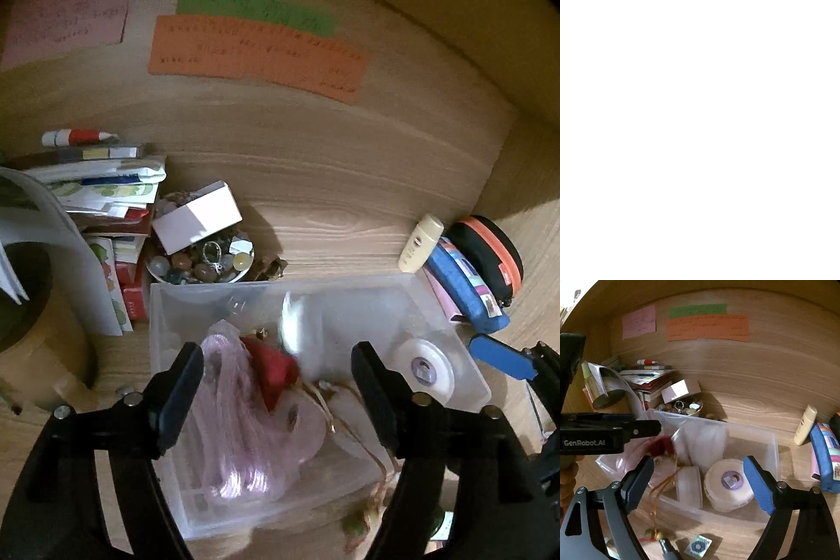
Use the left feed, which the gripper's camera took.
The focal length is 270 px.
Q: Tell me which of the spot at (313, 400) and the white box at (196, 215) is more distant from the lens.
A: The white box at (196, 215).
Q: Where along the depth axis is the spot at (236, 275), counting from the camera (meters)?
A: 0.237 m.
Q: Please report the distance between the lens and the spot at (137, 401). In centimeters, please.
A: 7.1 cm.
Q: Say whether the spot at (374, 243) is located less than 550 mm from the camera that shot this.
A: Yes.
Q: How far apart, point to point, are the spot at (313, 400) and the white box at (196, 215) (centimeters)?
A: 16.6 cm.
